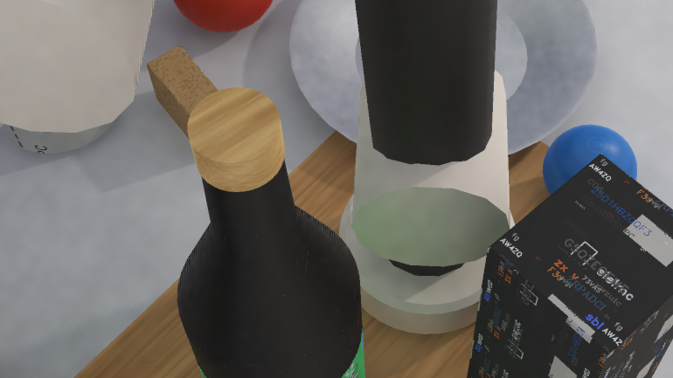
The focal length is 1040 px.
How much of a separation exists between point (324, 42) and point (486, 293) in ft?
0.987

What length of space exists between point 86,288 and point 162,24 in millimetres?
219

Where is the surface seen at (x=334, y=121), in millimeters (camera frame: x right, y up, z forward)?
(-1, 44, 680)

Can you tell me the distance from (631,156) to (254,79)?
0.866 feet

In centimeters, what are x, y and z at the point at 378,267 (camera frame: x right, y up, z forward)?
(2.4, -4.6, 60.4)

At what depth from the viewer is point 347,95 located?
70.3cm

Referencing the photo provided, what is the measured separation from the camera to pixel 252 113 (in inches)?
13.19

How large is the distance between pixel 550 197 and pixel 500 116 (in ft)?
0.303

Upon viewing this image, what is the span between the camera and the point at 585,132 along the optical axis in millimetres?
626

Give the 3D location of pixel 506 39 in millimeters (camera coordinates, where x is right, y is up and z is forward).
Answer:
(120, 105, 732)

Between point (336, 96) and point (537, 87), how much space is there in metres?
0.136

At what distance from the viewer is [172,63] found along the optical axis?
2.260 ft

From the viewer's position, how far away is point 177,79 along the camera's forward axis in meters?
0.681

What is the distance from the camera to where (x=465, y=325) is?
2.012 feet

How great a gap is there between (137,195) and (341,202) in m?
0.134

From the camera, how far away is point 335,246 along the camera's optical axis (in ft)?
1.367

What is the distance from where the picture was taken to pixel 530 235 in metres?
0.449

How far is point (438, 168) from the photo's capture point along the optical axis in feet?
1.646
